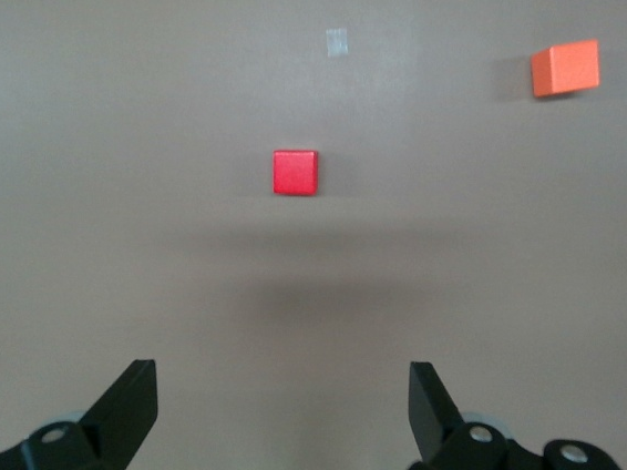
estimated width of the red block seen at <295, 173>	5.2 centimeters
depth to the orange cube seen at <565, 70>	46.3 centimeters
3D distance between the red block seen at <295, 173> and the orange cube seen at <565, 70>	31.7 centimeters
